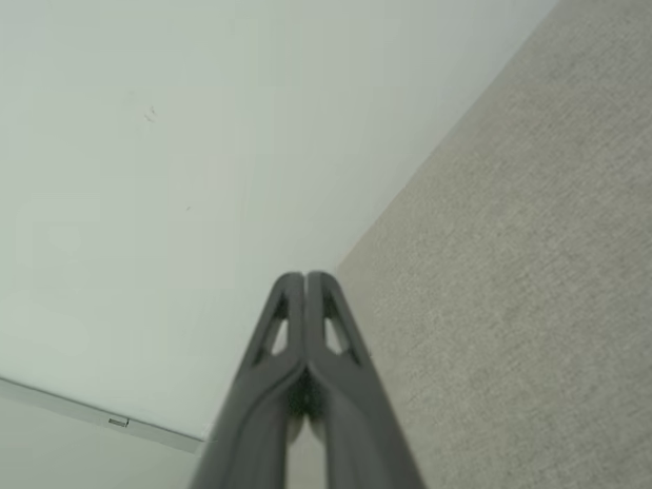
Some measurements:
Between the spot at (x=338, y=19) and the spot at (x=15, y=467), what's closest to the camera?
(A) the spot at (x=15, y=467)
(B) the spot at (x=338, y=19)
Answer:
(B)
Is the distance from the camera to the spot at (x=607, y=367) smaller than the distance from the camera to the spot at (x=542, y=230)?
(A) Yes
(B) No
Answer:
(A)
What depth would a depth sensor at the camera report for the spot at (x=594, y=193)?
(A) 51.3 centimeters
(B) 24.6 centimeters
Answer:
(B)
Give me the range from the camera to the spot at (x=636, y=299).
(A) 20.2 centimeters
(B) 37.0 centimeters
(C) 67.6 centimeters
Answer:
(A)
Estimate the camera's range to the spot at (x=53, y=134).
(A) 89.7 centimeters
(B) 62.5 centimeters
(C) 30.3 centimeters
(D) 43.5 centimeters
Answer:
(B)
